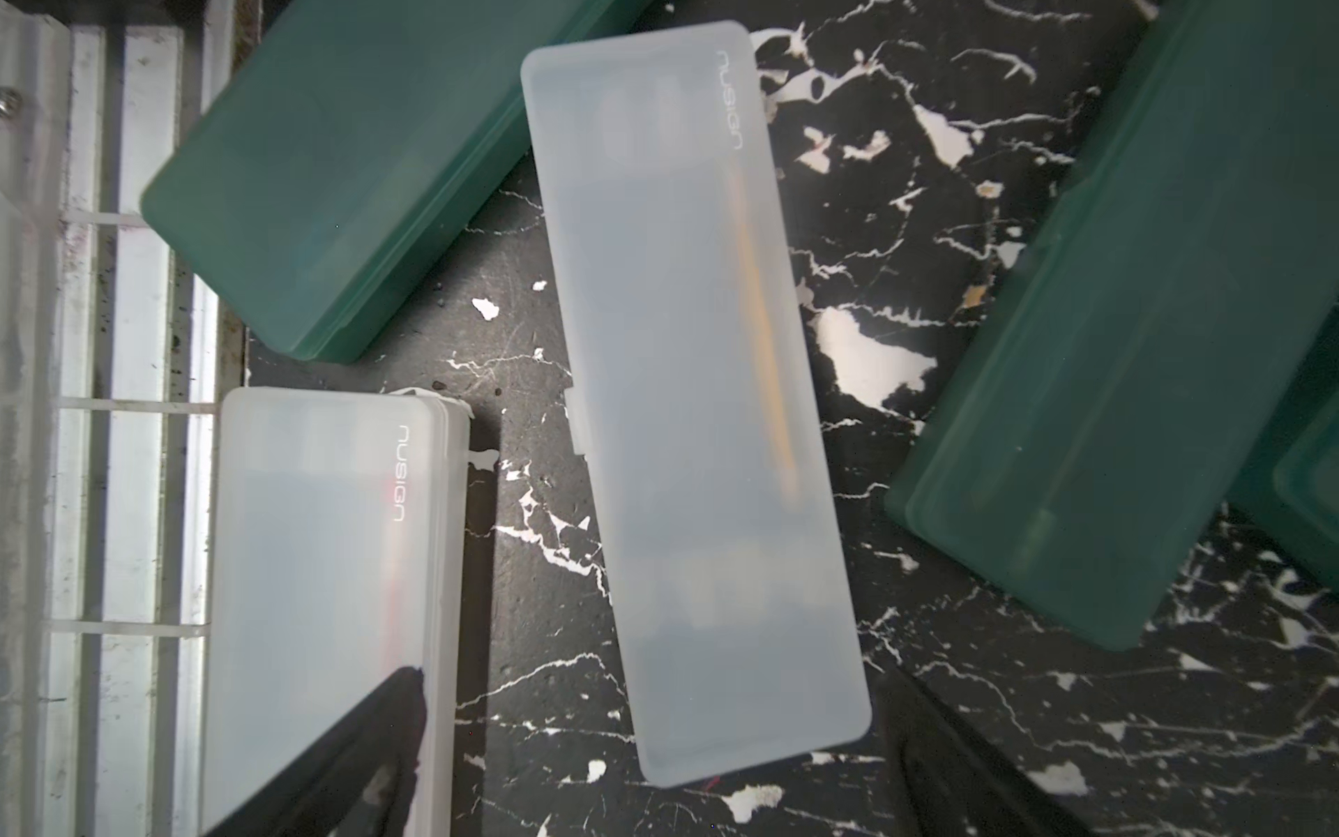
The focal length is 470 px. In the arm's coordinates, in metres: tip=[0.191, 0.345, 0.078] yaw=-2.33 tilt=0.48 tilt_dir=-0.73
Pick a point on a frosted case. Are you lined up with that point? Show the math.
Frosted case: pixel (690, 396)
Going straight down, the gripper lands at: (654, 614)
Offset right in the image ≈ 0.010 m
Offset up in the image ≈ 0.059 m
Image right, in the arm's axes = (cos(yaw), sin(yaw)) = (cos(-2.33), sin(-2.33)) = (-0.688, -0.725)
Image up, in the arm's axes = (-sin(yaw), cos(yaw)) = (0.725, -0.688)
Move = offset right · image right + offset up · image up = 0.010 · (-0.688, -0.725) + 0.059 · (0.725, -0.688) = (0.036, -0.048) m
Goal = tip + move = (0.191, 0.345) + (0.036, -0.048) = (0.227, 0.297) m
Length of the move = √(0.036² + (-0.048)²) = 0.060 m
Lined up (within 0.02 m)? 0.060 ≥ 0.02, so no
